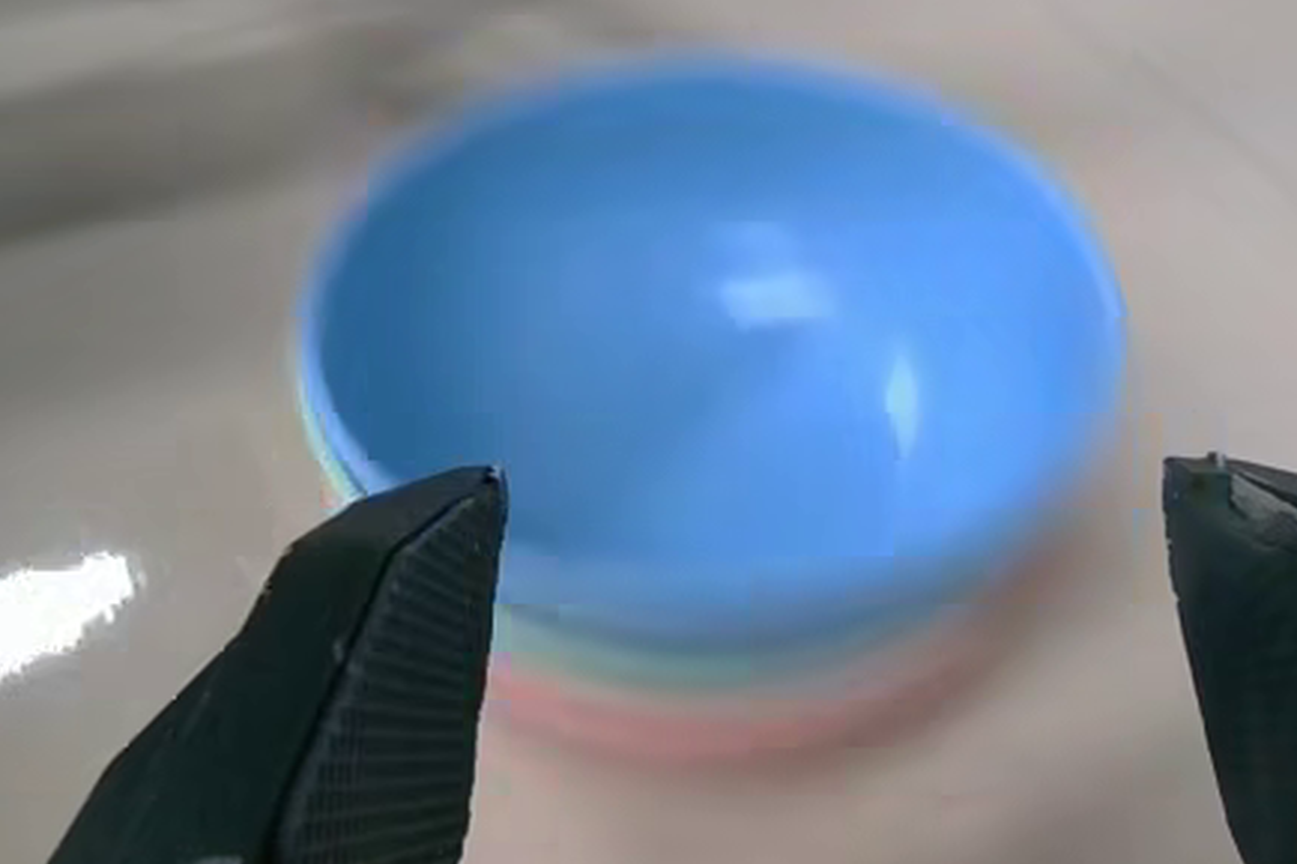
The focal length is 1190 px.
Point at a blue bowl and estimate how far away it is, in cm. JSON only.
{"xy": [772, 333], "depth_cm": 27.8}
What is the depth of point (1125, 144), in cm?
37.8
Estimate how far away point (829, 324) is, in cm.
27.6
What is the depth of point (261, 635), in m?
0.070
